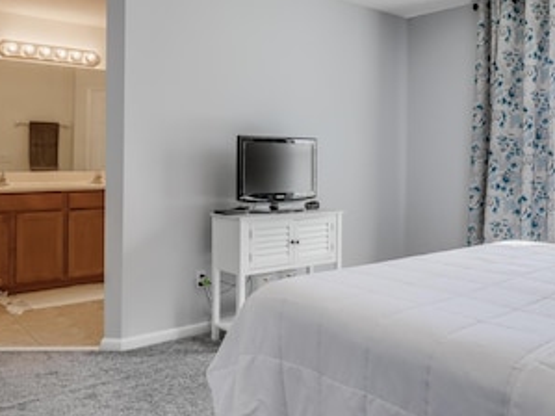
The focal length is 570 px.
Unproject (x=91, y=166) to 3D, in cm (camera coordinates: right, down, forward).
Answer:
(-180, -42, 546)

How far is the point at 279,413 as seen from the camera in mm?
1809

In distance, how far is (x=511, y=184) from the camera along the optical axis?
13.6 feet

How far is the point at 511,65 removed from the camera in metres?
4.07

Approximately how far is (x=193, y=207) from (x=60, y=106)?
2.43 m

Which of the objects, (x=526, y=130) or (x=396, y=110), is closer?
(x=526, y=130)

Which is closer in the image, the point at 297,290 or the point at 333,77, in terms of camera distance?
the point at 297,290

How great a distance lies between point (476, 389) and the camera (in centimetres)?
129

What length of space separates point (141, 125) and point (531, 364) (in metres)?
2.62

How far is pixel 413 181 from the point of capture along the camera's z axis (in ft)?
16.2

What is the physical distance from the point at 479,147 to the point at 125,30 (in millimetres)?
2696

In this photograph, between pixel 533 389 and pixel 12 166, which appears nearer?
pixel 533 389

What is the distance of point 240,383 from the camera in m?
1.88

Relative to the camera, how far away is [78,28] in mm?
5403

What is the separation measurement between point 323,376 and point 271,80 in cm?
267

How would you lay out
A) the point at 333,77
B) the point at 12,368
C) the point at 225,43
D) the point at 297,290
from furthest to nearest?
the point at 333,77, the point at 225,43, the point at 12,368, the point at 297,290

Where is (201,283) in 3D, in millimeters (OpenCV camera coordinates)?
(-494, 473, 3709)

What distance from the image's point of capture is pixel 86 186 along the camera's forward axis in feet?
16.4

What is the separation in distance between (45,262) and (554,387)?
14.0ft

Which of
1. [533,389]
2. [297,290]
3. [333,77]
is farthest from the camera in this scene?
[333,77]

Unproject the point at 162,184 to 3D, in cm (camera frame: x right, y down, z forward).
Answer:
(-71, -15, 348)

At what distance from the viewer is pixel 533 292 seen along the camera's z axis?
183 cm

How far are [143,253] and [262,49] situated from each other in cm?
160
